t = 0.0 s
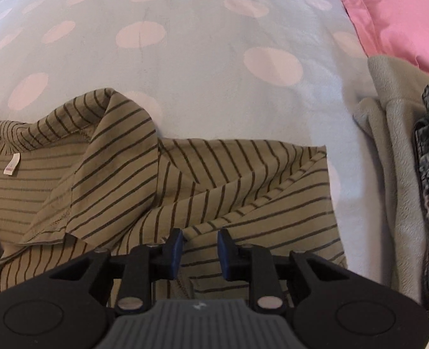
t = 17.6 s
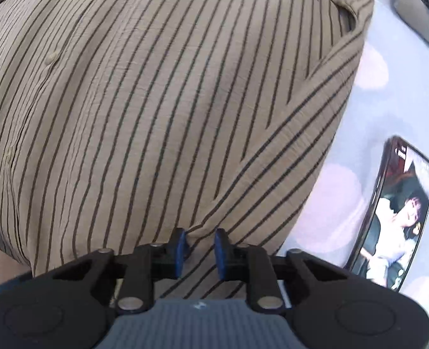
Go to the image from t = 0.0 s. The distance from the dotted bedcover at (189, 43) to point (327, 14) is 27.4 centimetres.
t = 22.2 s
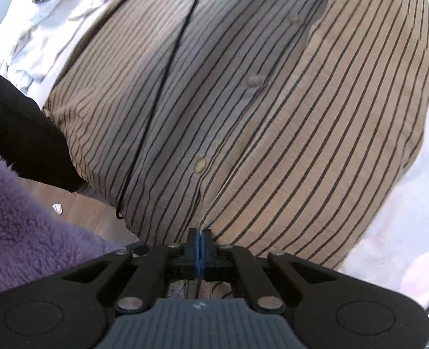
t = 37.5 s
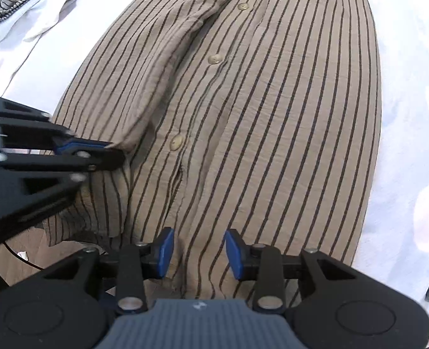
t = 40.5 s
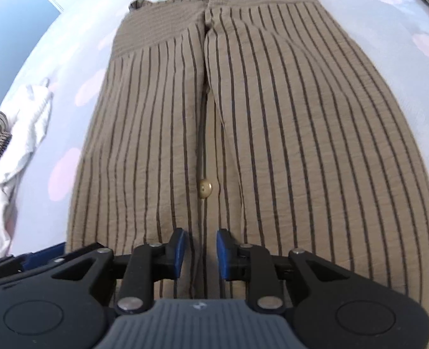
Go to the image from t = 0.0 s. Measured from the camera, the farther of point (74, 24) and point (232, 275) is point (74, 24).
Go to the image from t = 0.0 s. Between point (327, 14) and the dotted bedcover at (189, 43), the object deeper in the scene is point (327, 14).
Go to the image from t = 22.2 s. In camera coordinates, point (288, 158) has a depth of 17.1 centimetres.
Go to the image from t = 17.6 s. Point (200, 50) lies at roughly 16.4 centimetres from the camera.
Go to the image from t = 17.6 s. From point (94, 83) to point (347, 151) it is 22.1 centimetres.
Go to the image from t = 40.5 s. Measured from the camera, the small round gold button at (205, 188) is 14.1 centimetres away.
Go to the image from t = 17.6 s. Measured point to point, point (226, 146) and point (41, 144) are 13.9 centimetres apart.
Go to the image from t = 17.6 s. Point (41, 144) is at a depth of 14.1 centimetres.
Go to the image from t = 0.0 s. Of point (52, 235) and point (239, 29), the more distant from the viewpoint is point (239, 29).
